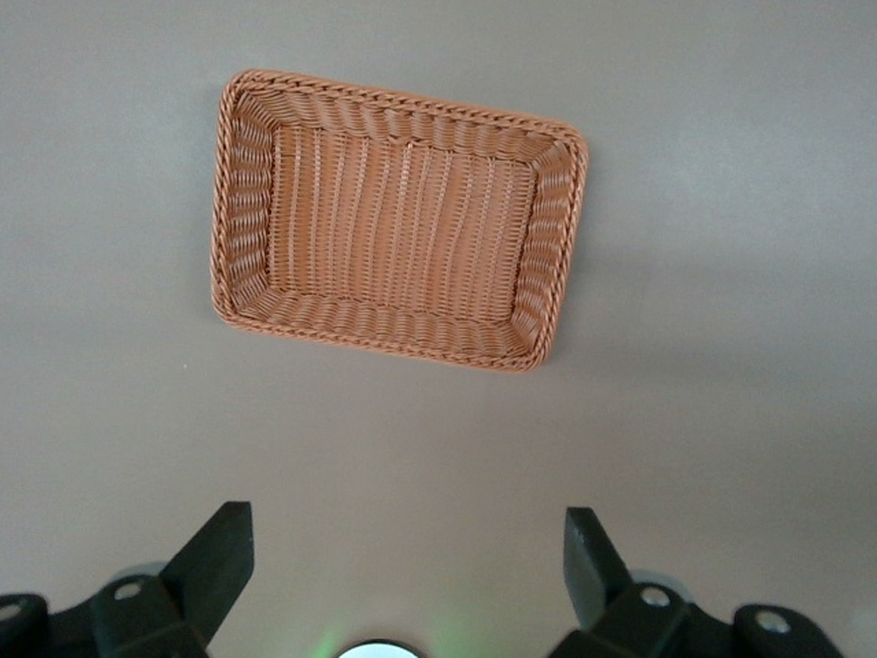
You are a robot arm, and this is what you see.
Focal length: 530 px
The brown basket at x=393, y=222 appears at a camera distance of 56.4 cm.
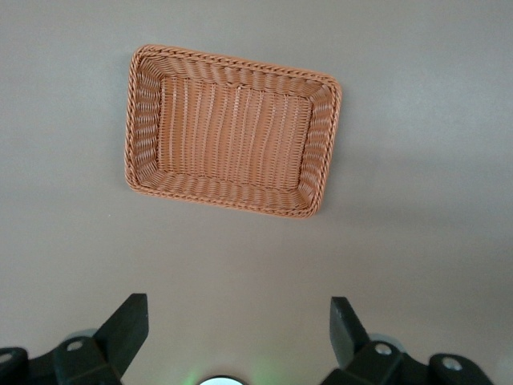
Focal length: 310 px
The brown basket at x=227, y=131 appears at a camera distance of 57.3 cm.
